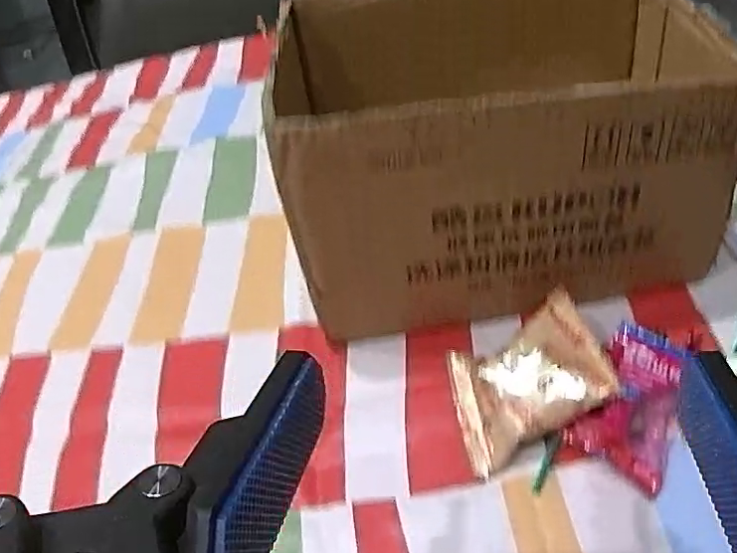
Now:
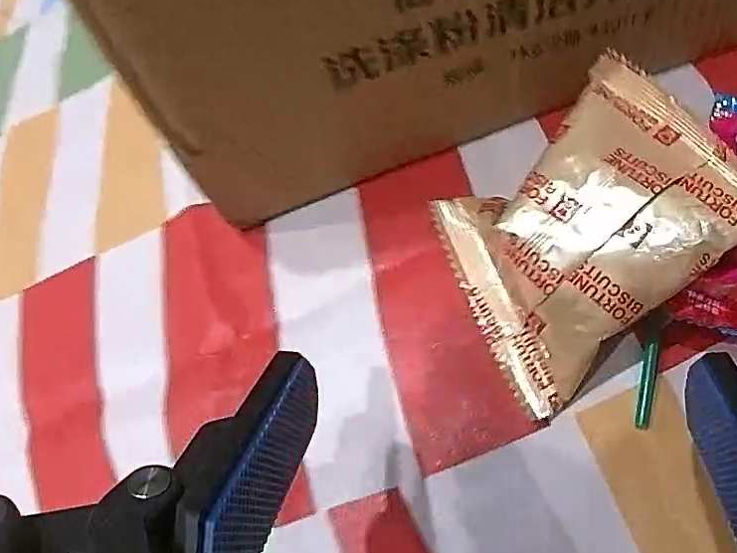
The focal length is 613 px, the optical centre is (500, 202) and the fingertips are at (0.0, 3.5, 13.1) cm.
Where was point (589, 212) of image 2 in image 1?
[524, 372]
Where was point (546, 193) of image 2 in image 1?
[506, 358]
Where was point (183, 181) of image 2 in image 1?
[299, 304]
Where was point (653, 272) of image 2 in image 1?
[554, 410]
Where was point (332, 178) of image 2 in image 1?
[394, 326]
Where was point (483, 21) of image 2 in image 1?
[494, 261]
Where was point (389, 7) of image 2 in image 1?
[445, 248]
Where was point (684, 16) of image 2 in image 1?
[618, 269]
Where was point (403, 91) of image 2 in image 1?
[444, 289]
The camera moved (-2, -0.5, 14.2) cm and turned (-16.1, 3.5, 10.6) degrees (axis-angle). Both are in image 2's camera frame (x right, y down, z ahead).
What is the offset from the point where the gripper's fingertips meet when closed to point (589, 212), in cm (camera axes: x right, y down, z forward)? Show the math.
In image 1: (524, 372)
Lens distortion: small
With the camera's turn undone = (524, 372) rotated by (16.1, -3.5, -10.6) degrees = (500, 193)
Parallax in x = 500 - 589 = -89 px
Pixels from centre = 500 - 500 = 0 px
Depth = (focal length · move right - pixels from centre · move ahead) / parallax = (613 · (-2) - 0 · 14.2) / (-89) = (-1226 - 0) / (-89) = -1226 / (-89) = 13.8 cm
Right of the camera = (x - centre x) · depth / focal length = (589 - 500) · 13.8 / 613 = 2.0 cm
Down from the camera = (y - centre y) · depth / focal length = (212 - 202) · 13.8 / 613 = 0.2 cm
Offset = (right, down, depth) - fingertips = (2.0, 0.2, 13.8) - (0.0, 3.5, 13.1) = (2.0, -3.3, 0.7) cm
Is that point where the fingertips would close? no
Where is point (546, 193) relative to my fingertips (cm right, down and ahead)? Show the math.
In image 1: (506, 358)
Lens distortion: small
With the camera's turn undone = (506, 358) rotated by (16.1, -3.5, -10.6) degrees = (481, 183)
Parallax in x = 481 - 546 = -65 px
Pixels from centre = 481 - 500 = -19 px
Depth = (focal length · move right - pixels from centre · move ahead) / parallax = (613 · (-2) - (-19) · 14.2) / (-65) = (-1226 - (-269.8)) / (-65) = -956.2 / (-65) = 14.7 cm
Right of the camera = (x - centre x) · depth / focal length = (546 - 500) · 14.7 / 613 = 1.1 cm
Down from the camera = (y - centre y) · depth / focal length = (193 - 202) · 14.7 / 613 = -0.2 cm
Offset = (right, down, depth) - fingertips = (1.1, -0.2, 14.7) - (0.0, 3.5, 13.1) = (1.1, -3.7, 1.6) cm
Is that point where the fingertips would close? no
